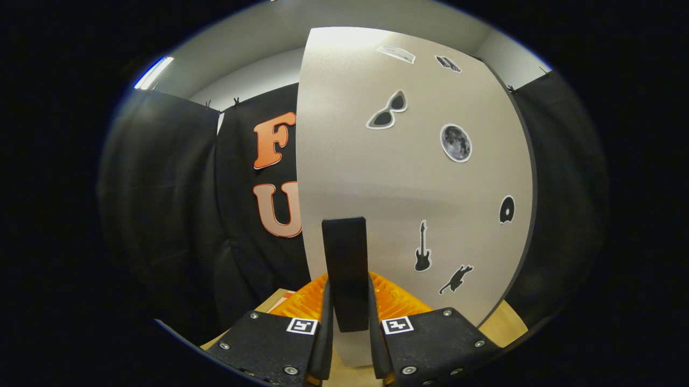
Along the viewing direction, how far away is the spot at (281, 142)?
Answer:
72 cm
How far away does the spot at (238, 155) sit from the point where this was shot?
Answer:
77 cm
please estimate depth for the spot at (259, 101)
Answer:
73 cm
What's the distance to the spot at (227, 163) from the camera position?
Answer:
78 cm
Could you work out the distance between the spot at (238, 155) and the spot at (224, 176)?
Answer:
16 cm
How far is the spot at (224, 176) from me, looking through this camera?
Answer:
79 cm
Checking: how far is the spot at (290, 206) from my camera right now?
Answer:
73 cm
